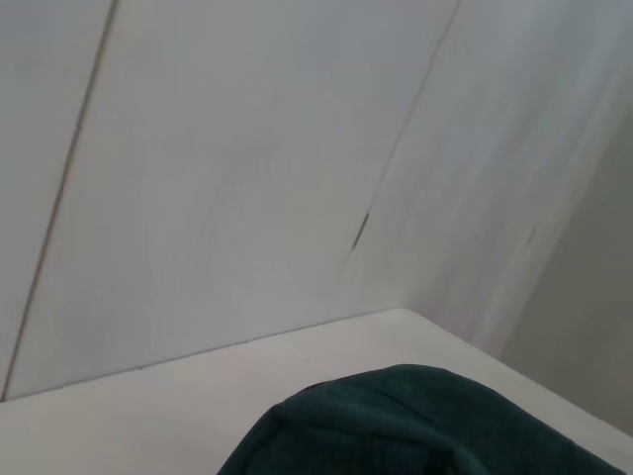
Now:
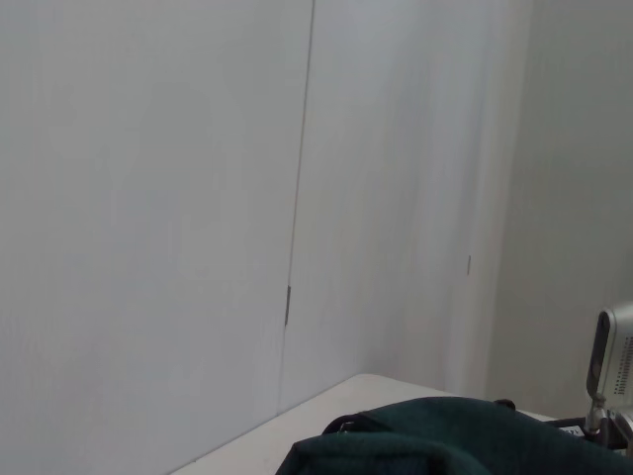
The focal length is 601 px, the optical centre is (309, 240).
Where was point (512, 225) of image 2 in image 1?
[591, 206]
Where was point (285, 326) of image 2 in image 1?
[355, 247]
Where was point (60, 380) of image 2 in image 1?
[165, 244]
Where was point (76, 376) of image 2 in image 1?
[178, 244]
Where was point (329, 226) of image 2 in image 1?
[425, 165]
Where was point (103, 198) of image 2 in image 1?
[243, 91]
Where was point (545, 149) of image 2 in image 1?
out of view
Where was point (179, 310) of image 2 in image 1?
[274, 209]
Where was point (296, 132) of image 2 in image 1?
[427, 65]
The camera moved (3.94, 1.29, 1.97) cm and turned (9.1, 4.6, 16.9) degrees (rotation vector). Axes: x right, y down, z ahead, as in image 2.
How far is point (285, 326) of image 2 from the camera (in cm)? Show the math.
Match in image 1: (355, 247)
Lens distortion: small
With the camera's turn undone = (355, 247) rotated by (-9.1, -4.6, -16.9) degrees = (322, 335)
Shift in x = 322 - 285 = 37 px
Pixels from centre = 322 - 309 = 13 px
Depth = (focal length × move right - pixels from centre × move ahead) / shift = (601 × 3.94 - 13 × 1.97) / 37 = (2367.94 - 25.61) / 37 = 2342.33 / 37 = 63.3 cm
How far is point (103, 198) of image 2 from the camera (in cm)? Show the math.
Match in image 1: (243, 91)
Lens distortion: small
With the camera's turn undone = (243, 91) rotated by (-9.1, -4.6, -16.9) degrees = (170, 219)
Shift in x = 170 - 103 = 67 px
Pixels from centre = 170 - 309 = -139 px
Depth = (focal length × move right - pixels from centre × move ahead) / shift = (601 × 3.94 - (-139) × 1.97) / 67 = (2367.94 - (-273.83)) / 67 = 2641.77 / 67 = 39.4 cm
